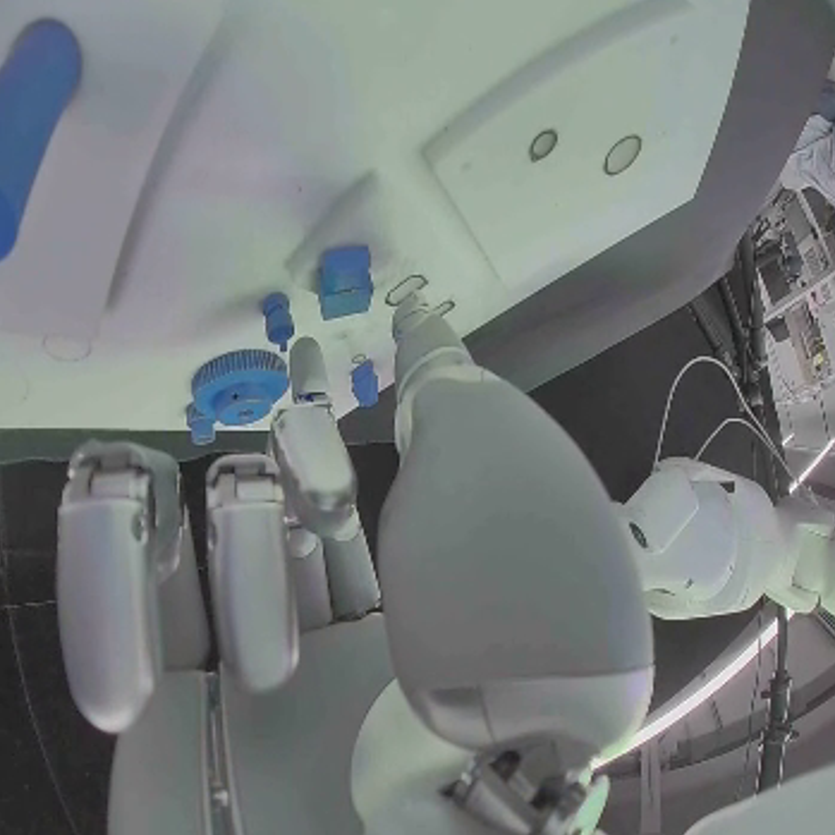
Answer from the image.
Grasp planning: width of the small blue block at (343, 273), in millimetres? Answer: 21 mm
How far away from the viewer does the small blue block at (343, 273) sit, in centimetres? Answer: 12.1 cm
